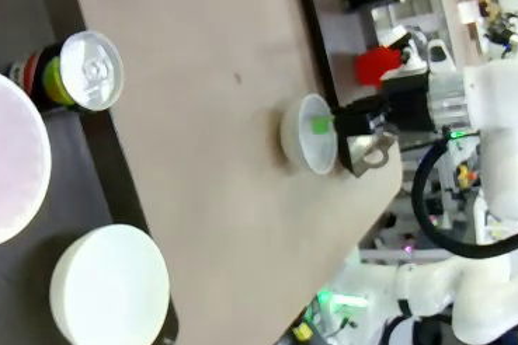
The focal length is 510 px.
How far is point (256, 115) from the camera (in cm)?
67.2
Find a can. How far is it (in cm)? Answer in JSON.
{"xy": [76, 73], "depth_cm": 32.1}
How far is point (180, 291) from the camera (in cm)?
53.5
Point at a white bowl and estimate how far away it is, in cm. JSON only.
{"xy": [310, 150], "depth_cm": 71.2}
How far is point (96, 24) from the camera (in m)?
0.464
